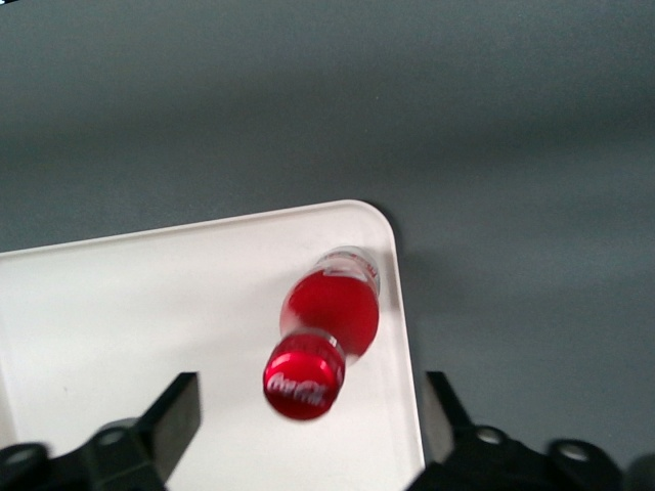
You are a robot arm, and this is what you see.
### Estimate how far from the lens point <27, 26> is.
It's roughly 310 mm from the lens.

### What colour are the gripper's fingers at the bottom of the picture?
The gripper's fingers are black.

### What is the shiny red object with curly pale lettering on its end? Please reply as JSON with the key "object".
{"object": "bottle"}

### what depth is the bottle at <330, 312> at
The bottle at <330, 312> sits about 183 mm away.

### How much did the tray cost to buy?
I can't tell the tray's price from a photo.

### Report the point-to-point distance between point <61, 362> and the bottle at <330, 312>.
That's roughly 291 mm.

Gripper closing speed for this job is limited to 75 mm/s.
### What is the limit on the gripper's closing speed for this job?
75 mm/s

